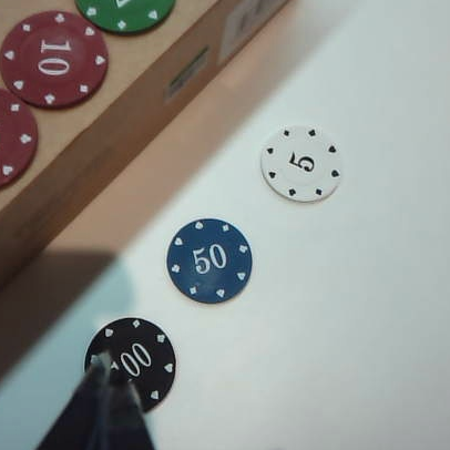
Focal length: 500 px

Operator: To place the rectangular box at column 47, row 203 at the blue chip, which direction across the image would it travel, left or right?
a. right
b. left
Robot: a.
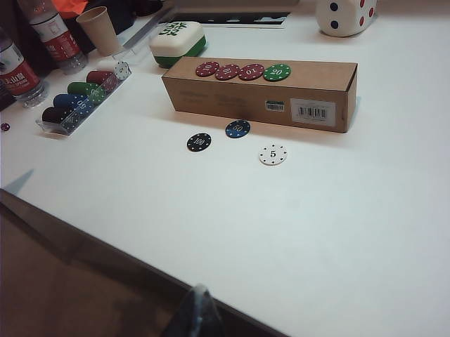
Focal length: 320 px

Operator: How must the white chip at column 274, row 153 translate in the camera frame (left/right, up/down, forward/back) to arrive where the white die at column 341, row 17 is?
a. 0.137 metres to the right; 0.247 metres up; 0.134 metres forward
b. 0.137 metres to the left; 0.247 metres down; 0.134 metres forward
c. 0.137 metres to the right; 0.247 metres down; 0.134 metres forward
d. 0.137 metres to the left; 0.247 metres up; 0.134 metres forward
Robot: a.
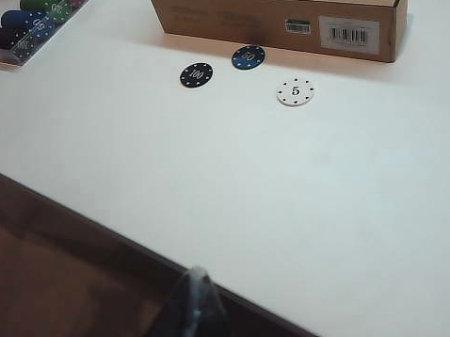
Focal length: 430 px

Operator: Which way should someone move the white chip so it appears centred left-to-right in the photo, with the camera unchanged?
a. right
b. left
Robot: b.
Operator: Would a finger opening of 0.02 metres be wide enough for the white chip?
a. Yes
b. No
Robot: b.
